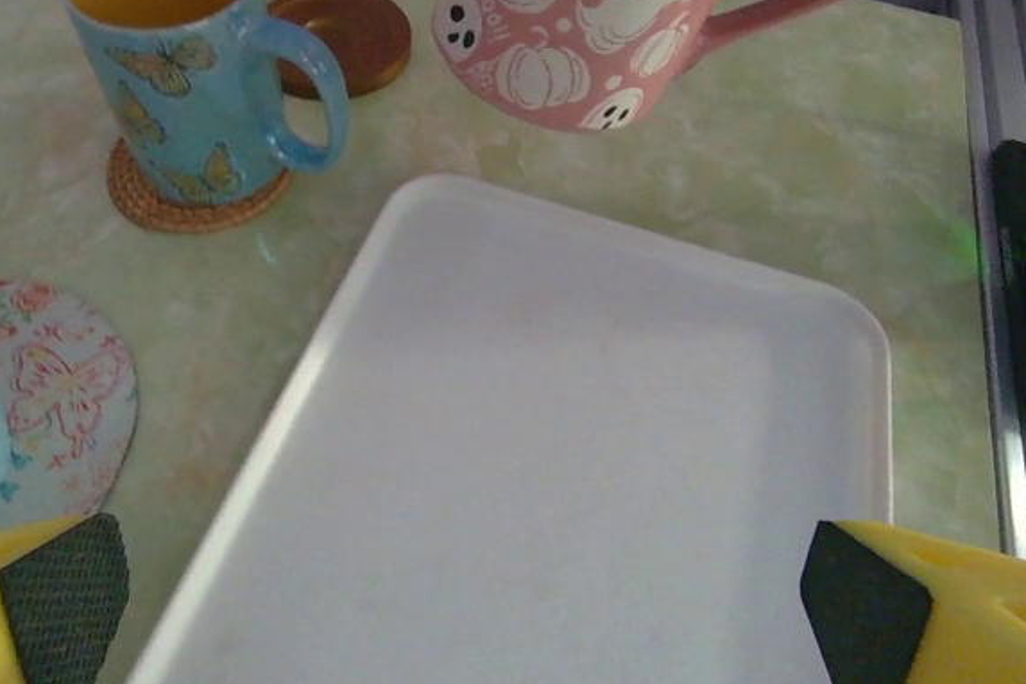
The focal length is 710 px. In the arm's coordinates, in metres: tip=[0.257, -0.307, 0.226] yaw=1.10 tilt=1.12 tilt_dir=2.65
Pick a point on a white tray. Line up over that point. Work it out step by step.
White tray: pixel (597, 452)
Where the gripper would land: (442, 682)
Offset right in the image ≈ 0.069 m
Offset up in the image ≈ 0.096 m
Image right, in the arm's axes = (cos(yaw), sin(yaw)) = (cos(1.10), sin(1.10)) = (0.454, 0.891)
Image up, in the arm's axes = (-sin(yaw), cos(yaw)) = (-0.891, 0.454)
Move = offset right × image right + offset up × image up = 0.069 × (0.454, 0.891) + 0.096 × (-0.891, 0.454) = (-0.054, 0.105) m
Goal = tip + move = (0.257, -0.307) + (-0.054, 0.105) = (0.203, -0.202) m
Distance to move = √((-0.054)² + 0.105²) = 0.118 m
Lined up already (within 0.02 m)? 0.118 ≥ 0.02, so no
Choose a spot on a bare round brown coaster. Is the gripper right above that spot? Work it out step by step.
Bare round brown coaster: pixel (350, 36)
Where the gripper would land: (442, 682)
Offset right in the image ≈ -0.072 m
Offset up in the image ≈ 0.380 m
Image right, in the arm's axes = (cos(yaw), sin(yaw)) = (cos(1.10), sin(1.10)) = (0.454, 0.891)
Image up, in the arm's axes = (-sin(yaw), cos(yaw)) = (-0.891, 0.454)
Move = offset right × image right + offset up × image up = -0.072 × (0.454, 0.891) + 0.380 × (-0.891, 0.454) = (-0.371, 0.108) m
Goal = tip + move = (0.257, -0.307) + (-0.371, 0.108) = (-0.114, -0.199) m
Distance to move = √((-0.371)² + 0.108²) = 0.386 m
Lined up (within 0.02 m)? 0.386 ≥ 0.02, so no
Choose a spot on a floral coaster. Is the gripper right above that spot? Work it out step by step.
Floral coaster: pixel (51, 389)
Where the gripper would land: (442, 682)
Offset right in the image ≈ -0.186 m
Offset up in the image ≈ 0.116 m
Image right, in the arm's axes = (cos(yaw), sin(yaw)) = (cos(1.10), sin(1.10)) = (0.454, 0.891)
Image up, in the arm's axes = (-sin(yaw), cos(yaw)) = (-0.891, 0.454)
Move = offset right × image right + offset up × image up = -0.186 × (0.454, 0.891) + 0.116 × (-0.891, 0.454) = (-0.188, -0.113) m
Goal = tip + move = (0.257, -0.307) + (-0.188, -0.113) = (0.069, -0.420) m
Distance to move = √((-0.188)² + (-0.113)²) = 0.219 m
Lined up (within 0.02 m)? 0.219 ≥ 0.02, so no
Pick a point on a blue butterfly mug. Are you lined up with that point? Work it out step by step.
Blue butterfly mug: pixel (194, 58)
Where the gripper would land: (442, 682)
Offset right in the image ≈ -0.115 m
Offset up in the image ≈ 0.225 m
Image right, in the arm's axes = (cos(yaw), sin(yaw)) = (cos(1.10), sin(1.10)) = (0.454, 0.891)
Image up, in the arm's axes = (-sin(yaw), cos(yaw)) = (-0.891, 0.454)
Move = offset right × image right + offset up × image up = -0.115 × (0.454, 0.891) + 0.225 × (-0.891, 0.454) = (-0.253, 0.000) m
Goal = tip + move = (0.257, -0.307) + (-0.253, 0.000) = (0.004, -0.307) m
Distance to move = √((-0.253)² + 0.000²) = 0.253 m
Lined up (within 0.02 m)? 0.253 ≥ 0.02, so no
